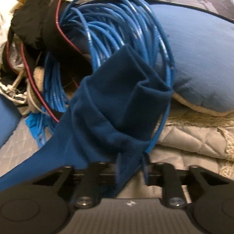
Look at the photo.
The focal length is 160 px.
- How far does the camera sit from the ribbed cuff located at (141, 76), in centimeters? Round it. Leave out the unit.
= 12
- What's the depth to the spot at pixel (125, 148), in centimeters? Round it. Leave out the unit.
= 14
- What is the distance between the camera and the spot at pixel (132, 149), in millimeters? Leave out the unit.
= 138
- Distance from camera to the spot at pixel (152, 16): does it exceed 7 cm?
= yes
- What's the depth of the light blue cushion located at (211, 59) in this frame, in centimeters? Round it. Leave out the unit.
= 15
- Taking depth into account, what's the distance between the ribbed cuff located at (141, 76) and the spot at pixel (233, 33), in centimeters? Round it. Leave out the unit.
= 17
